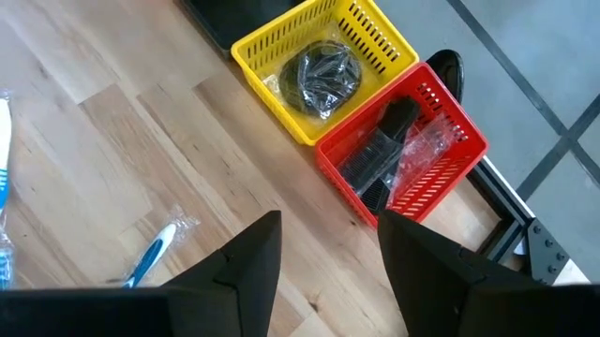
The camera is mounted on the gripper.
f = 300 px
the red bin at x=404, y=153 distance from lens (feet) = 1
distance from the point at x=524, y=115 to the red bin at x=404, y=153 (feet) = 5
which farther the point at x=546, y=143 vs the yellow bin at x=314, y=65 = point at x=546, y=143
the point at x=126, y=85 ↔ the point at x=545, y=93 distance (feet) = 7
